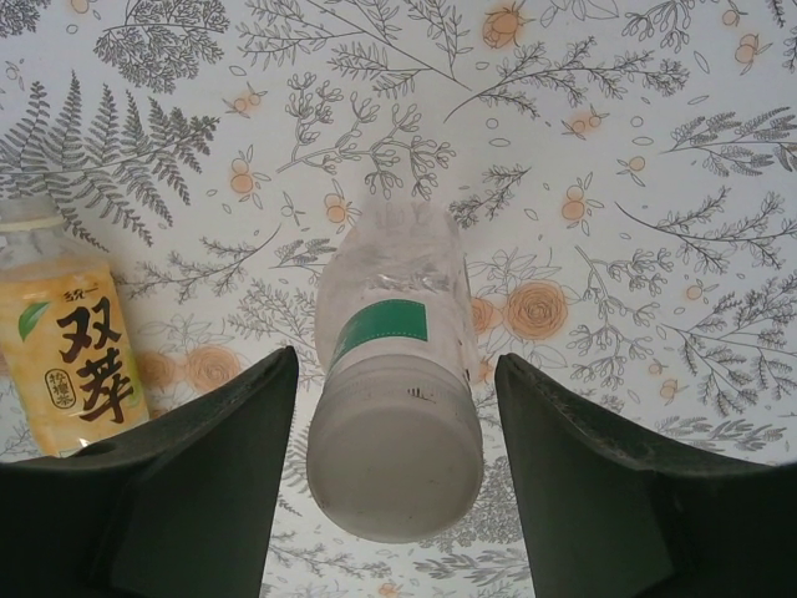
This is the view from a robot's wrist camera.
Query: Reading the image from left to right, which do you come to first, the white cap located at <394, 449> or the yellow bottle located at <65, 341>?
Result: the yellow bottle
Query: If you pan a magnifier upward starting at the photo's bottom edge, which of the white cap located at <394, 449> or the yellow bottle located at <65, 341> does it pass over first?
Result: the white cap
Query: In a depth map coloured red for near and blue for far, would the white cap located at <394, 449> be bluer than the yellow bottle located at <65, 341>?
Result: no
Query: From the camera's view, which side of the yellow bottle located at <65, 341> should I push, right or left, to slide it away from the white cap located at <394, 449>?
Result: right
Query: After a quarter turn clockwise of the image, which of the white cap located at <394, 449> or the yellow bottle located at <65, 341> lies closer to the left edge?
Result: the white cap
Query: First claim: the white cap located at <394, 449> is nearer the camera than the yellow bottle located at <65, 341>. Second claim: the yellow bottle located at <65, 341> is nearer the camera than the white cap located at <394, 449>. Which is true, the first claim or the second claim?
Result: the first claim
